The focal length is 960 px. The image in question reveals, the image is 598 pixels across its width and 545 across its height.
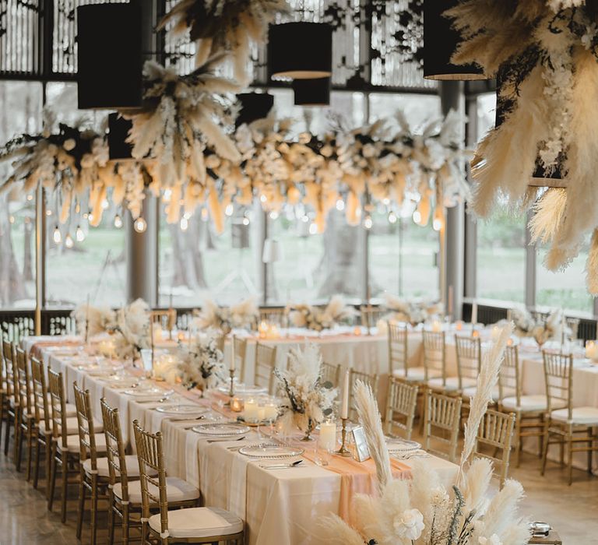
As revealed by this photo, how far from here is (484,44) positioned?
132cm

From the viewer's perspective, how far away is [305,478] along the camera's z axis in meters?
4.31

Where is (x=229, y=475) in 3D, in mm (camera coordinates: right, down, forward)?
(-349, 1014, 4805)

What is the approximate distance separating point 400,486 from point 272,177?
706cm

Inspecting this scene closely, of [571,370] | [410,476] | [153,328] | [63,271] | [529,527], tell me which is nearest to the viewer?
[529,527]

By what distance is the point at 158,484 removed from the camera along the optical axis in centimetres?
452

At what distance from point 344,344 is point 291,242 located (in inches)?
135

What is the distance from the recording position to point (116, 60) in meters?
5.55

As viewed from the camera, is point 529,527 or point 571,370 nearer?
point 529,527

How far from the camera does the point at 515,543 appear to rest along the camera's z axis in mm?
3090

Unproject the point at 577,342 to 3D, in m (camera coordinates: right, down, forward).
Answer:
(2.84, 0.72, 9.79)

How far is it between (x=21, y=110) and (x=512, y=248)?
6.61 m

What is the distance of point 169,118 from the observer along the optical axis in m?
5.52

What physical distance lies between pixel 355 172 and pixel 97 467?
5.26 meters

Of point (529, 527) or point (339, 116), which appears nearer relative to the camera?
point (529, 527)

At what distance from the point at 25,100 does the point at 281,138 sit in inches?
155

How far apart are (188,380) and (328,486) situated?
2.13 metres

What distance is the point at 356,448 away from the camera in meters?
4.62

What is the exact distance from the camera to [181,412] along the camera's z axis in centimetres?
587

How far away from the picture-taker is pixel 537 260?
1233 cm

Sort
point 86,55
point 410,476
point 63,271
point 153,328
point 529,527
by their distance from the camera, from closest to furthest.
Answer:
point 529,527, point 410,476, point 86,55, point 153,328, point 63,271

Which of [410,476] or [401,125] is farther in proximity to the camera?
[401,125]

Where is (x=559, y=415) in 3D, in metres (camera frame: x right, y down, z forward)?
(2.10, 1.15, 7.76)
